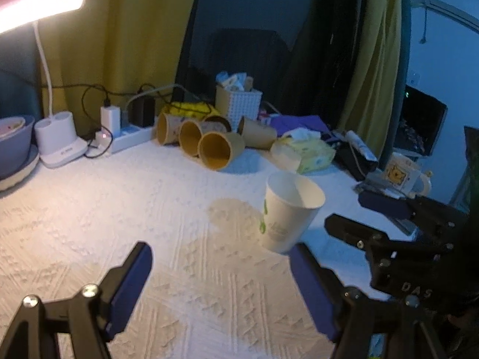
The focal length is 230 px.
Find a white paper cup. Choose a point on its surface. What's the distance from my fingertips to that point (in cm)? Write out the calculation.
Where the fingertips would meet: at (218, 247), depth ≈ 13.1 cm
White paper cup: at (279, 230), depth ≈ 24.3 cm
Ahead = object depth − fingertip depth = 24.3 − 13.1 = 11.2 cm
Right of the fingertips ≈ 6.8 cm
Down from the fingertips ≈ 1.2 cm
Distance = √(ahead² + right² + down²) = √(11.2² + 6.8² + 1.2²) = 13.2 cm
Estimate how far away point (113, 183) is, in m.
0.334
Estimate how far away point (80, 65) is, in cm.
34.5
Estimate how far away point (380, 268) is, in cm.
9.7
